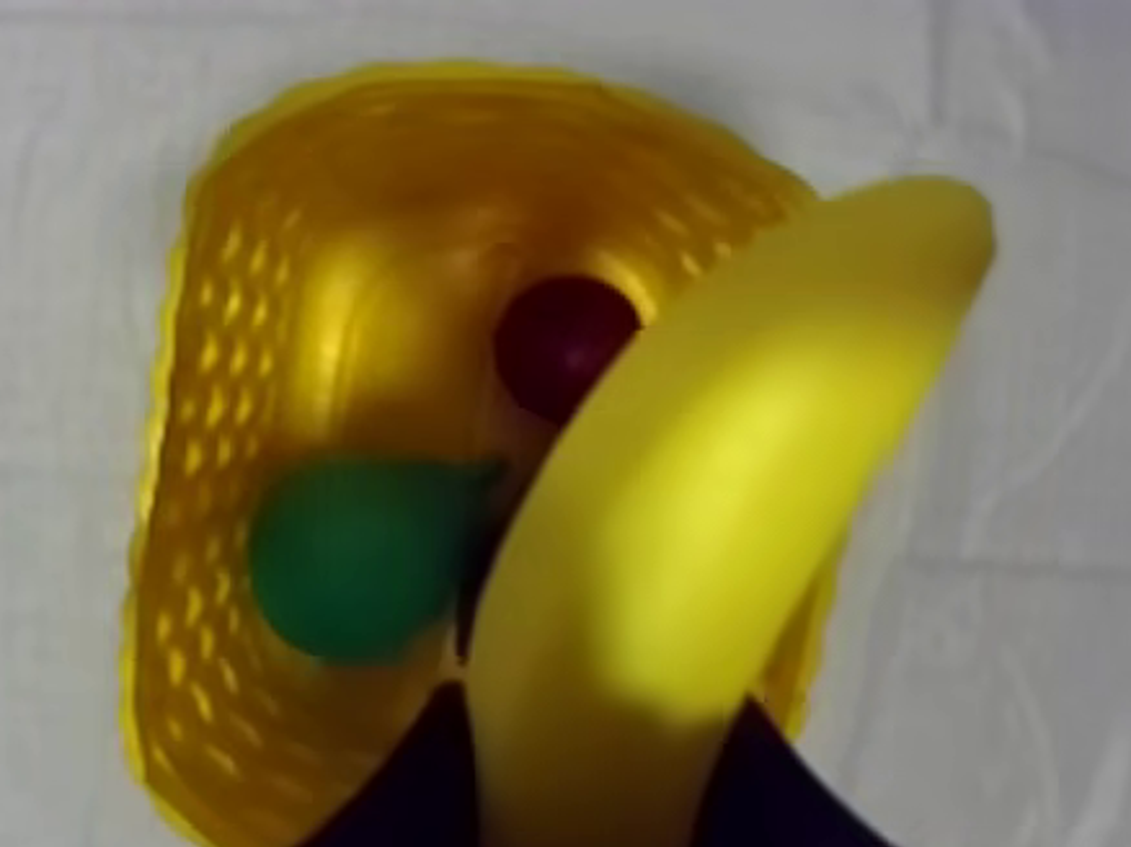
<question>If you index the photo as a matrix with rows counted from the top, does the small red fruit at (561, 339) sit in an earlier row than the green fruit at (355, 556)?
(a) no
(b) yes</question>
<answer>b</answer>
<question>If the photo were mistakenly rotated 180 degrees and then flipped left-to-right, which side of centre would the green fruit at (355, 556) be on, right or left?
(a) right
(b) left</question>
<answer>b</answer>
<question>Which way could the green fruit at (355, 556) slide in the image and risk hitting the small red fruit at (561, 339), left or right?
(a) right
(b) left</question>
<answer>a</answer>
